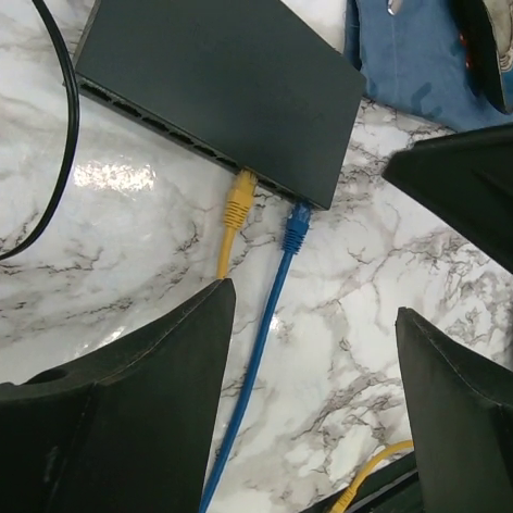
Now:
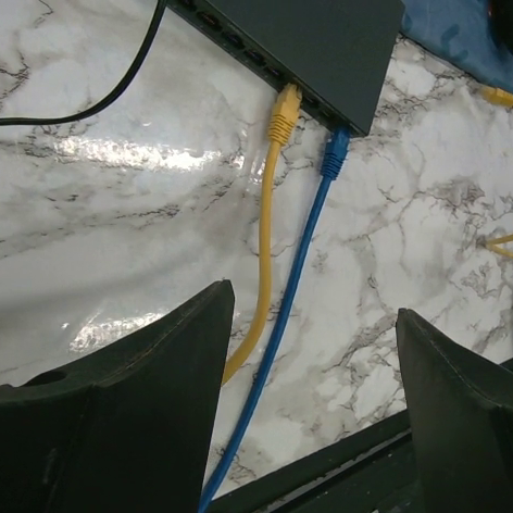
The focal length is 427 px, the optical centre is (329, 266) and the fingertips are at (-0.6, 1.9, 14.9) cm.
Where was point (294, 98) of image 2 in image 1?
[248, 184]
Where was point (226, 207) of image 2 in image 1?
[182, 292]
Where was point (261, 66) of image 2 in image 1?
[213, 157]
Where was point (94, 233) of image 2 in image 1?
[42, 336]
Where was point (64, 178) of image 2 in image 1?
[11, 288]
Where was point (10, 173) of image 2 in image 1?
out of view
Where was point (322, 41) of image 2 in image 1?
[274, 128]
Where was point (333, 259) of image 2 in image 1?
[300, 328]
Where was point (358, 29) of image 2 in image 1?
[314, 110]
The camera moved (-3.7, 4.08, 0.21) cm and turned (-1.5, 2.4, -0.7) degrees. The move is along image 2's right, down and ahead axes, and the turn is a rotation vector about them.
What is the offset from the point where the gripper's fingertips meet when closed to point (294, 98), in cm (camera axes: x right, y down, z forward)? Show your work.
In image 1: (248, 184)
Lens distortion: small
Without the rotation = (248, 184) rotated by (1.5, -2.4, 0.7) degrees = (230, 170)
Parallax in y = 170 - 98 = 72 px
Pixels from centre = 170 - 266 = -96 px
Depth = (focal length × move down - pixels from centre × move ahead) / parallax = (427 × 4.08 - (-96) × 0.21) / 72 = (1742.16 - (-20.16)) / 72 = 1762.32 / 72 = 24.5 cm
Right of the camera = (x - centre x) × depth / focal length = (294 - 329) × 24.5 / 427 = -2.0 cm
Down from the camera = (y - centre y) × depth / focal length = (98 - 266) × 24.5 / 427 = -9.6 cm
From the fingertips = (right, down, depth) - fingertips = (-2.0, -9.6, 24.5) - (-0.6, 1.9, 14.9) = (-1.4, -11.5, 9.6) cm
Would closing now pinch that exact spot? no
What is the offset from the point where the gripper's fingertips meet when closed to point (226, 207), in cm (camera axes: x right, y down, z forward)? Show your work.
In image 1: (182, 292)
Lens distortion: small
Without the rotation = (182, 292) rotated by (1.5, -2.4, 0.7) degrees = (162, 279)
Parallax in y = 279 - 207 = 72 px
Pixels from centre = 279 - 266 = 13 px
Depth = (focal length × move down - pixels from centre × move ahead) / parallax = (427 × 4.08 - 13 × 0.21) / 72 = (1742.16 - 2.73) / 72 = 1739.43 / 72 = 24.2 cm
Right of the camera = (x - centre x) × depth / focal length = (226 - 329) × 24.2 / 427 = -5.8 cm
Down from the camera = (y - centre y) × depth / focal length = (207 - 266) × 24.2 / 427 = -3.3 cm
From the fingertips = (right, down, depth) - fingertips = (-5.8, -3.3, 24.2) - (-0.6, 1.9, 14.9) = (-5.2, -5.2, 9.3) cm
Would closing now pinch that exact spot? no
